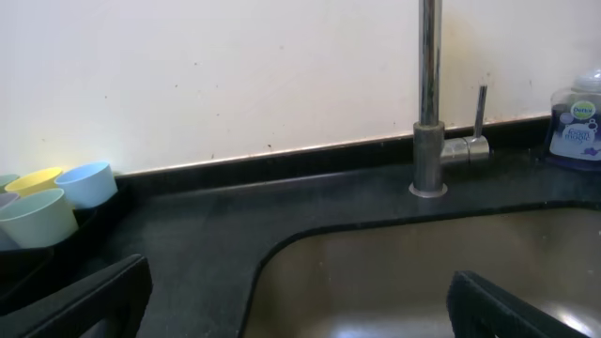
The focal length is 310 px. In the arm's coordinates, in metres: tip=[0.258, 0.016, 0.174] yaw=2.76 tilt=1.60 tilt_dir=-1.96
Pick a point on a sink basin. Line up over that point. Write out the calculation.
Sink basin: pixel (353, 284)
Where the gripper would land: below the picture
Offset right in the picture ≈ 0.015 m
Offset up in the picture ≈ 0.220 m
Picture right, in the arm's axes = (cos(yaw), sin(yaw)) = (cos(2.76), sin(2.76)) = (-0.928, 0.372)
Picture up, in the arm's axes = (-sin(yaw), cos(yaw)) = (-0.372, -0.928)
Move = offset right × picture right + offset up × picture up = 0.015 × (-0.928, 0.372) + 0.220 × (-0.372, -0.928) = (-0.096, -0.199) m
Target = tip + move = (0.258, 0.016) + (-0.096, -0.199) = (0.162, -0.183) m
Distance to move = √((-0.096)² + (-0.199)²) = 0.221 m
Already lined up (within 0.02 m)? 0.221 ≥ 0.02, so no
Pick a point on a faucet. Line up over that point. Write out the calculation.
Faucet: pixel (437, 151)
Where the gripper would land: below the picture
Offset right in the picture ≈ 0.142 m
Offset up in the picture ≈ 0.271 m
Picture right, in the arm's axes = (cos(yaw), sin(yaw)) = (cos(2.76), sin(2.76)) = (-0.928, 0.372)
Picture up, in the arm's axes = (-sin(yaw), cos(yaw)) = (-0.372, -0.928)
Move = offset right × picture right + offset up × picture up = 0.142 × (-0.928, 0.372) + 0.271 × (-0.372, -0.928) = (-0.233, -0.199) m
Target = tip + move = (0.258, 0.016) + (-0.233, -0.199) = (0.025, -0.183) m
Distance to move = √((-0.233)² + (-0.199)²) = 0.306 m
Already lined up (within 0.02 m)? 0.306 ≥ 0.02, so no
